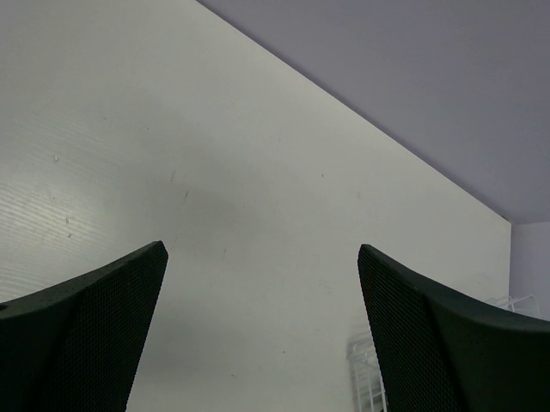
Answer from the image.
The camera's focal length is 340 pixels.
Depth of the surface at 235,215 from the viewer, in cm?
44.7 cm

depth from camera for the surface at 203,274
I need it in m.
0.414 m

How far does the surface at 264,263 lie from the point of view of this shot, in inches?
18.1 in

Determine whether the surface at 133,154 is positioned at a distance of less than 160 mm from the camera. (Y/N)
N

